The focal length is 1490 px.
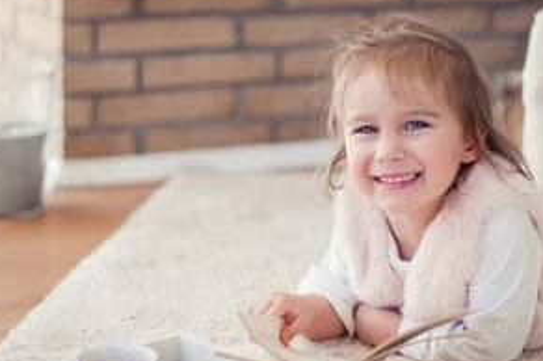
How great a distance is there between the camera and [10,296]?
2179mm

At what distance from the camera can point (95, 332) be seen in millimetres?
1955

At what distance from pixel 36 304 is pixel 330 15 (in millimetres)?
1223

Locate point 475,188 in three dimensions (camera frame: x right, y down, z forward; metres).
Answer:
(0.24, 0.01, 1.73)

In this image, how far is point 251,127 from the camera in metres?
3.14

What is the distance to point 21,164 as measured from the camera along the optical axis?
2.66m

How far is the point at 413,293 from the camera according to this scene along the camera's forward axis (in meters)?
1.74

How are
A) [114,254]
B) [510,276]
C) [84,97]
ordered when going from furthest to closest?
[84,97], [114,254], [510,276]

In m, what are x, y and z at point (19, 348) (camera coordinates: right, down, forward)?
(-0.31, 0.21, 1.89)

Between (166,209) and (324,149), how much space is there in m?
0.63

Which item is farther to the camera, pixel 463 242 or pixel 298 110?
pixel 298 110

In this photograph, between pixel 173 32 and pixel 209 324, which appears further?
pixel 173 32

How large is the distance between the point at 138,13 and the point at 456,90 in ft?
4.45

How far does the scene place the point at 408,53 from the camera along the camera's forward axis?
1.69m

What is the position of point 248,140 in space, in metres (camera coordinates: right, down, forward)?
(-0.05, -0.08, 3.15)

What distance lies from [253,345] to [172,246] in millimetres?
697

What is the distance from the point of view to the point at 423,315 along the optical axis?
1.73 m

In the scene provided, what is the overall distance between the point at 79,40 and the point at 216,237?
2.09ft

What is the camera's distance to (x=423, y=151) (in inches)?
66.8

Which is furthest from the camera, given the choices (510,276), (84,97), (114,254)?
(84,97)

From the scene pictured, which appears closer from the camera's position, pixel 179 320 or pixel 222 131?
pixel 179 320

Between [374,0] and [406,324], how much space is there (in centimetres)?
153

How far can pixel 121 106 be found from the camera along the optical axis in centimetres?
299
